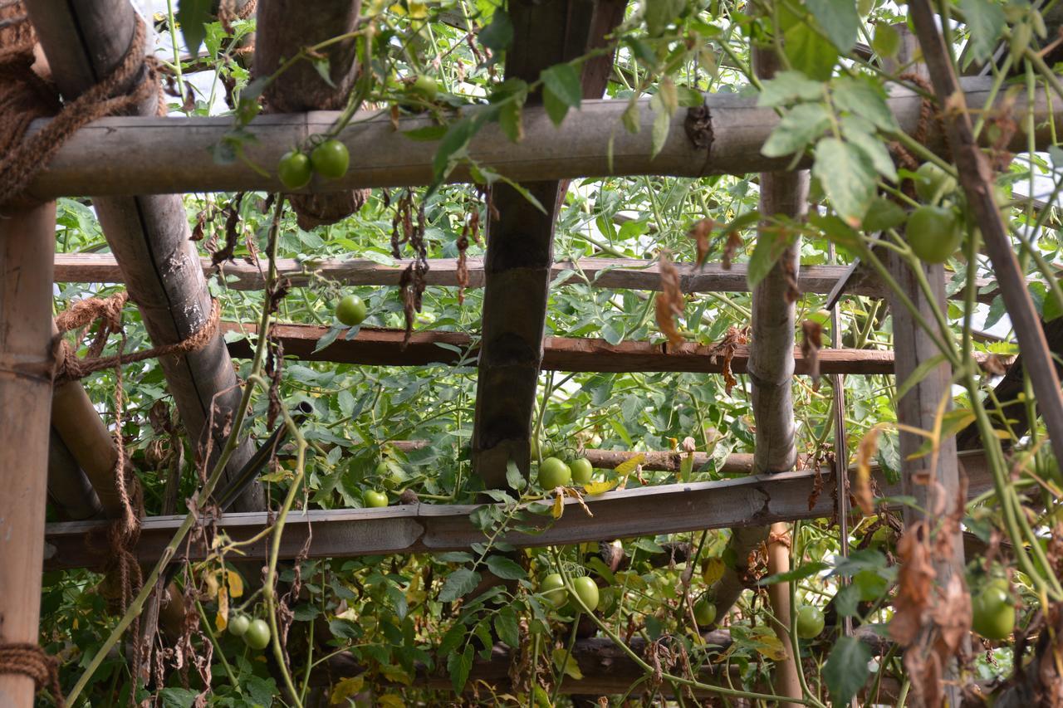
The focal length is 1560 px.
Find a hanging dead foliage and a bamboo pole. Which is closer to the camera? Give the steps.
Hanging dead foliage: at (668, 301), depth ≈ 170.6 cm
Bamboo pole: at (409, 163), depth ≈ 204.1 cm
Depths: 170.6 < 204.1
Closer: hanging dead foliage
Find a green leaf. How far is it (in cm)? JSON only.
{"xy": [845, 178], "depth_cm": 146.3}
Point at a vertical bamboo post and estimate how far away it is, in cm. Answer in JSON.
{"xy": [923, 401], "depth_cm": 201.0}
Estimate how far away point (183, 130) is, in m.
2.08
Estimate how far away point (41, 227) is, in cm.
225.6
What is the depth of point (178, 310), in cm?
254.3
